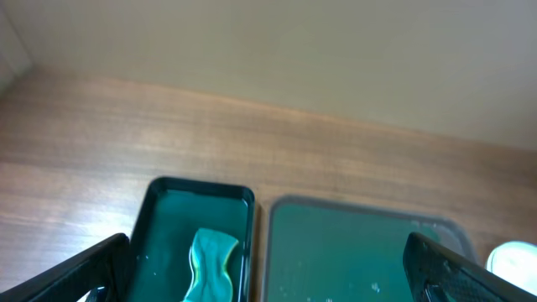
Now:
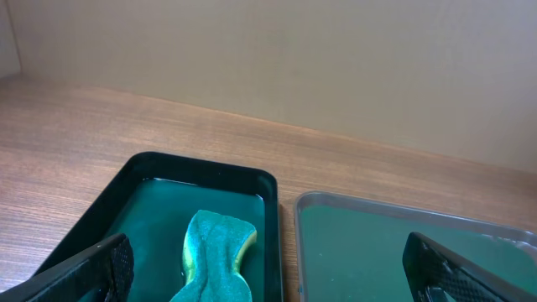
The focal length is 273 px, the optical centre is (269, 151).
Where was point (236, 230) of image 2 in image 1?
[223, 243]
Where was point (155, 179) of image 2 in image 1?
[168, 191]
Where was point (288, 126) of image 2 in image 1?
[276, 109]
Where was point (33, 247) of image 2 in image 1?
hidden
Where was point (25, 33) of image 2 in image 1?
[27, 34]
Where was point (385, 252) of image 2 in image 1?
[329, 243]
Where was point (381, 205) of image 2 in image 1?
[336, 203]
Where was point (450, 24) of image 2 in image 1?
[434, 28]
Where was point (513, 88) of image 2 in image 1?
[489, 81]
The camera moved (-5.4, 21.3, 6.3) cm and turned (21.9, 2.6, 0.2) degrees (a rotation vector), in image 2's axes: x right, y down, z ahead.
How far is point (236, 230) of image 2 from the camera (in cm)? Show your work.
Match in image 1: (223, 243)
Lens distortion: small
Without the rotation = (223, 243) rotated by (-21.9, -2.6, -0.2) degrees = (197, 387)
Parallax in y = 387 - 230 = 157 px
Pixels from centre = 387 - 151 = 236 px
Depth = (focal length × move down - pixels from centre × move ahead) / parallax = (273 × 21.3 - 236 × 6.3) / 157 = (5814.9 - 1486.8) / 157 = 4328.1 / 157 = 27.6 cm
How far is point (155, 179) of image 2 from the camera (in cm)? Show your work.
Match in image 1: (168, 191)
Lens distortion: small
Without the rotation = (168, 191) rotated by (-21.9, -2.6, -0.2) degrees = (138, 313)
Parallax in y = 313 - 179 = 134 px
Pixels from centre = 313 - 151 = 162 px
Depth = (focal length × move down - pixels from centre × move ahead) / parallax = (273 × 21.3 - 162 × 6.3) / 134 = (5814.9 - 1020.6) / 134 = 4794.3 / 134 = 35.8 cm
